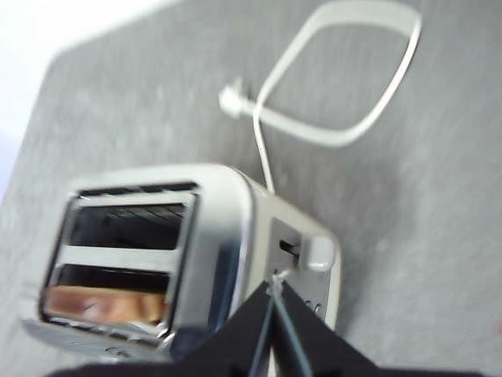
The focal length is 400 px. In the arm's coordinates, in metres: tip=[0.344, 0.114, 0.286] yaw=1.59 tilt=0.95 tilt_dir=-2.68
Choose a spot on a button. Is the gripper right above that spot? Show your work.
Button: pixel (317, 252)
Spot straight below the gripper: (438, 363)
Offset right in the image ≈ -0.044 m
Offset up in the image ≈ 0.061 m
Image right, in the arm's axes = (cos(yaw), sin(yaw)) = (cos(1.59), sin(1.59)) = (-0.019, 1.000)
Image up, in the arm's axes = (-sin(yaw), cos(yaw)) = (-1.000, -0.019)
Move = offset right × image right + offset up × image up = -0.044 × (-0.019, 1.000) + 0.061 × (-1.000, -0.019) = (-0.060, -0.045) m
Target = tip + move = (0.344, 0.114) + (-0.060, -0.045) = (0.284, 0.069) m
Length of the move = √((-0.060)² + (-0.045)²) = 0.075 m
Lined up (within 0.02 m)? 0.075 ≥ 0.02, so no
